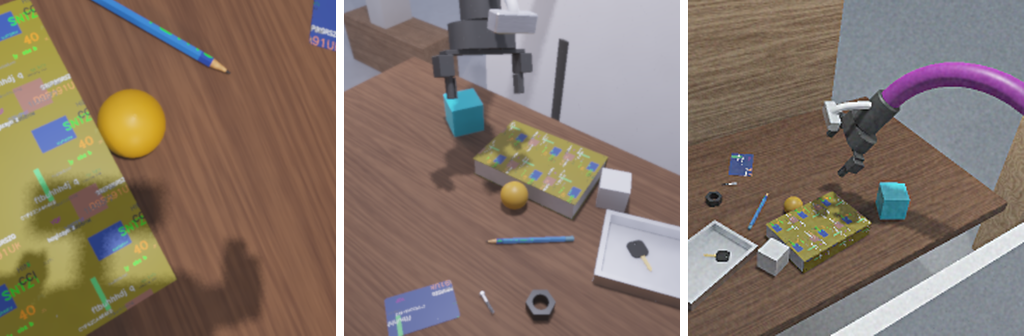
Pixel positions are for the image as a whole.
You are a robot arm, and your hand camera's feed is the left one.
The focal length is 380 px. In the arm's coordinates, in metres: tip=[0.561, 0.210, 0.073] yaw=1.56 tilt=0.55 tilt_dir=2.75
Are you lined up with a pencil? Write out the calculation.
Pencil: at (145, 24)
Spot straight below the gripper: (137, 253)
Offset right in the image: about 0.009 m
Offset up in the image: about 0.151 m
Image right, in the arm's axes = (cos(yaw), sin(yaw)) = (cos(1.56), sin(1.56)) = (0.011, 1.000)
Image up, in the arm's axes = (-sin(yaw), cos(yaw)) = (-1.000, 0.011)
Move = offset right * image right + offset up * image up = 0.009 * (0.011, 1.000) + 0.151 * (-1.000, 0.011) = (-0.151, 0.011) m
Goal = tip + move = (0.561, 0.210) + (-0.151, 0.011) = (0.410, 0.221) m
Distance to move = sqrt((-0.151)^2 + 0.011^2) = 0.151 m
Lined up (within 0.02 m)? 0.151 >= 0.02, so no
